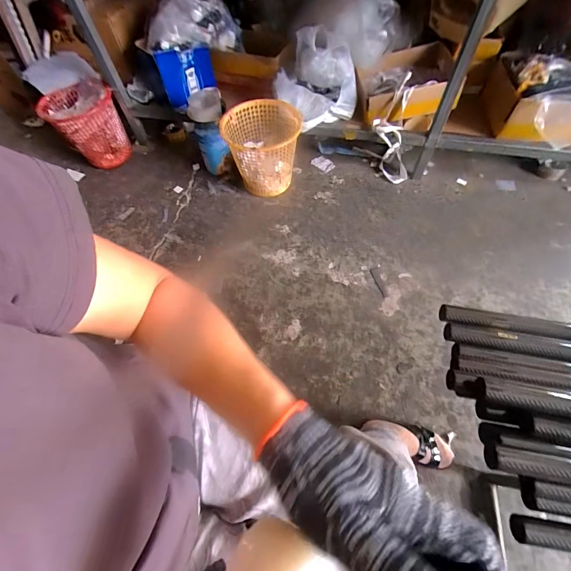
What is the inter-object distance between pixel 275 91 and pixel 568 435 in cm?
136.0

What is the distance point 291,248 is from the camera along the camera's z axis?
1086mm

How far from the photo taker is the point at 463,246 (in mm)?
1087

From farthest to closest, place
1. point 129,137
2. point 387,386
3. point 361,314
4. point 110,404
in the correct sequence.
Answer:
point 129,137, point 361,314, point 387,386, point 110,404

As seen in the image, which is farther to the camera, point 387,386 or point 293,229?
point 293,229

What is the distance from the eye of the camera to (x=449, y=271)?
3.372ft

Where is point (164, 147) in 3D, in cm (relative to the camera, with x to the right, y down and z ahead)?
(-54.1, -62.0, 135.4)

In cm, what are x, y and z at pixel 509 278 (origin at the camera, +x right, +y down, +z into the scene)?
(74.6, -2.2, 100.5)

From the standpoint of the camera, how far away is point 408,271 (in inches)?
40.57

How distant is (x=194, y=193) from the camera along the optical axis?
1235mm

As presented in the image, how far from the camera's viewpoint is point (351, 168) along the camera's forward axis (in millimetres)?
1267

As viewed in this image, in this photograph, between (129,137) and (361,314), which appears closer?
(361,314)

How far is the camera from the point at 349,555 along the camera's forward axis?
149 millimetres

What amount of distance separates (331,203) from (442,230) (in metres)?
0.43

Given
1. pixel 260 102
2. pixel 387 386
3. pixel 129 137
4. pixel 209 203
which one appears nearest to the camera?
pixel 387 386

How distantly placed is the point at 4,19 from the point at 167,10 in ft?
2.07

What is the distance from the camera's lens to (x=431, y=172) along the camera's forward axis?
1.22m

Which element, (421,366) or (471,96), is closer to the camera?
(421,366)

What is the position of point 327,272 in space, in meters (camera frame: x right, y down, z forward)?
(0.146, -0.044, 1.037)

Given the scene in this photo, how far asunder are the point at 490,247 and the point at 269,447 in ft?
3.85

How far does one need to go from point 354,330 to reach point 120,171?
4.097 ft

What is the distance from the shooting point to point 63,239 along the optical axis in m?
0.19

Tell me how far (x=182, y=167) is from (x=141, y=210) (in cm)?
27.2
